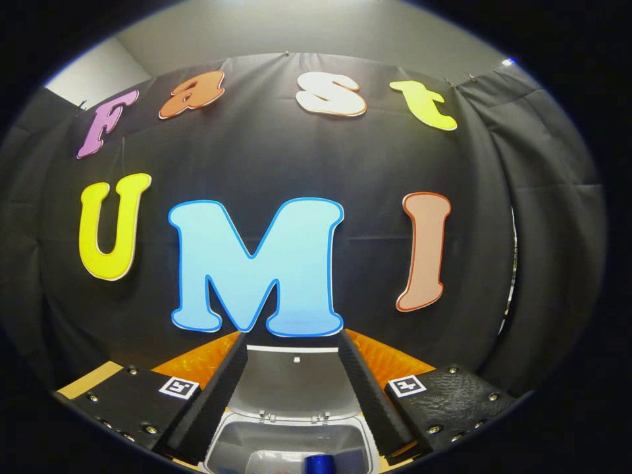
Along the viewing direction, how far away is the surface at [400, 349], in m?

0.422 m from the camera.

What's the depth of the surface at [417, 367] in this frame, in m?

About 0.081 m.

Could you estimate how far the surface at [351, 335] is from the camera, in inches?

The camera is 5.3 in from the surface at [351, 335].

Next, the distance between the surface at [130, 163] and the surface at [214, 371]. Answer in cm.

57.3 cm or so.

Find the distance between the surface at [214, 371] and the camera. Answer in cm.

I'd say 7.5 cm.

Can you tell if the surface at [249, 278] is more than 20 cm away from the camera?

yes

